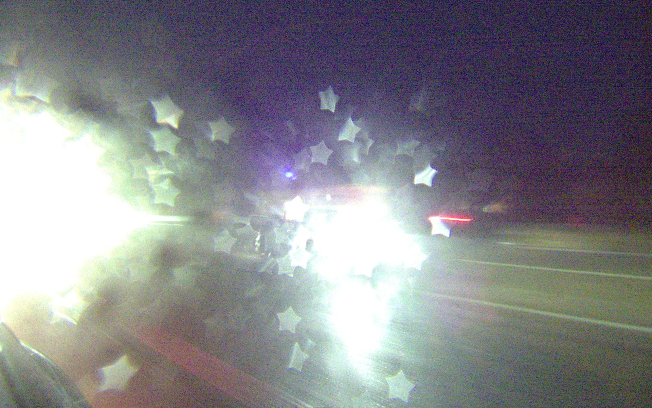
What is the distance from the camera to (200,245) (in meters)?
13.6

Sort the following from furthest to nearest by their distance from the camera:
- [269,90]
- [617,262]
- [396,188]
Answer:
[396,188] → [617,262] → [269,90]

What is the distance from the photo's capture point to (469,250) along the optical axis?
10.5m

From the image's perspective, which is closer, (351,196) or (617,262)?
(617,262)

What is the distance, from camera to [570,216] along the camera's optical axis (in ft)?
44.4

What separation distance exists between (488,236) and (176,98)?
44.5 feet

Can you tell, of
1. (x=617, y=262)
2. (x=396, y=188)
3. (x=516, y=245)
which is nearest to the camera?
(x=617, y=262)

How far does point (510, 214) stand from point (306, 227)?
8.09 metres

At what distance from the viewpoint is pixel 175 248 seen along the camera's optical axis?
12.8 meters

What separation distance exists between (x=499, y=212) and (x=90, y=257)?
1431 centimetres

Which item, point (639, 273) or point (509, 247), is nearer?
point (639, 273)

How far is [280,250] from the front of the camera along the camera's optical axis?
8878 mm

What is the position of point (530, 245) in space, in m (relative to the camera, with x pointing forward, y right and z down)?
(11.81, 7.33, 1.45)

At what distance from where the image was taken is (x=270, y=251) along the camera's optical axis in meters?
9.24

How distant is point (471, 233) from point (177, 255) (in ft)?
35.7

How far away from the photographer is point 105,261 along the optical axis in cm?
986

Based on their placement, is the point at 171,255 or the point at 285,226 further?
the point at 171,255

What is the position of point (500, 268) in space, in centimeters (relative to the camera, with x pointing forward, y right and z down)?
(780, 414, 147)

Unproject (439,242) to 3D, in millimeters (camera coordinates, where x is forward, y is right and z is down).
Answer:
(12788, 4473, 1472)

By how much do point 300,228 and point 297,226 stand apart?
128 millimetres

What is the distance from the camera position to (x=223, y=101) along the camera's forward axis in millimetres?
1390

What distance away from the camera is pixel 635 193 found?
145ft

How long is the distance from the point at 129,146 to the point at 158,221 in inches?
1246
